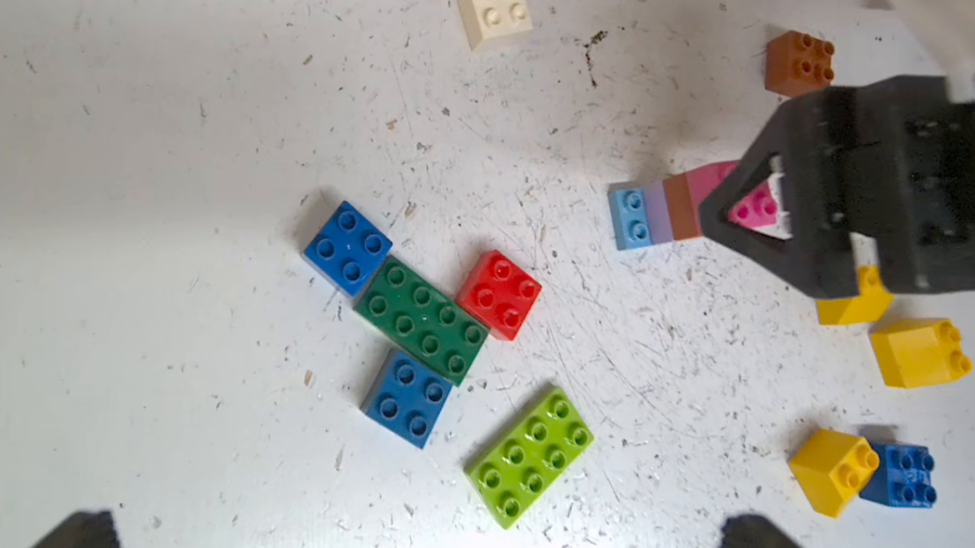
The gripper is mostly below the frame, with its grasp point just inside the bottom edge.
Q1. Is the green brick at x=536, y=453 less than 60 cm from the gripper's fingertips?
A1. Yes.

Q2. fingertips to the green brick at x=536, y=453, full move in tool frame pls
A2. Right 5.9 cm, down 15.9 cm and forward 16.0 cm.

